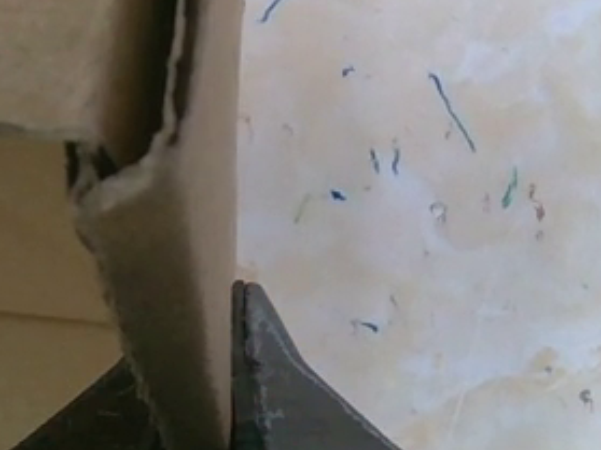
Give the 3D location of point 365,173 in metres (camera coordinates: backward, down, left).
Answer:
(-0.241, -0.014, -0.016)

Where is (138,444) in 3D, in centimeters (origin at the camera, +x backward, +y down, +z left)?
(-8.5, 2.0, 1.5)

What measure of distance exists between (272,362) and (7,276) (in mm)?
112

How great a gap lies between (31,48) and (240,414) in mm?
46

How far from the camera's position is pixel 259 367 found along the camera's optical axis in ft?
0.351

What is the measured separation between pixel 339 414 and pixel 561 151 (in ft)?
0.554

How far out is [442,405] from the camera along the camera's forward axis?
8.86 inches

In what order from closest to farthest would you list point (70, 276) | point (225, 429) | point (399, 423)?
point (225, 429), point (70, 276), point (399, 423)

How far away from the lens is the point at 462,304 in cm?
23.3

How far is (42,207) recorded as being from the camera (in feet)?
0.572

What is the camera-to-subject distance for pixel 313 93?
0.813 ft

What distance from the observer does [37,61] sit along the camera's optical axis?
6.2cm

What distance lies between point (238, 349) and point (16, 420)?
12.3 cm

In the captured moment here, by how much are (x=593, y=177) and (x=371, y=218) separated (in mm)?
59

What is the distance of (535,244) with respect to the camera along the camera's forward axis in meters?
0.238

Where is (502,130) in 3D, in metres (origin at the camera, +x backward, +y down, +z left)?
(-0.247, -0.025, -0.053)

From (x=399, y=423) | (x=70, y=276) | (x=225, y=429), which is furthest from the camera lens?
(x=399, y=423)

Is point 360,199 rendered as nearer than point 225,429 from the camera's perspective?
No

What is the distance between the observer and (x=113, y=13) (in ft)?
0.213

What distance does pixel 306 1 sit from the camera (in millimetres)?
256

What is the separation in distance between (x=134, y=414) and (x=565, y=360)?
160 millimetres

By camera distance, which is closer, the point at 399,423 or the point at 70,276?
the point at 70,276
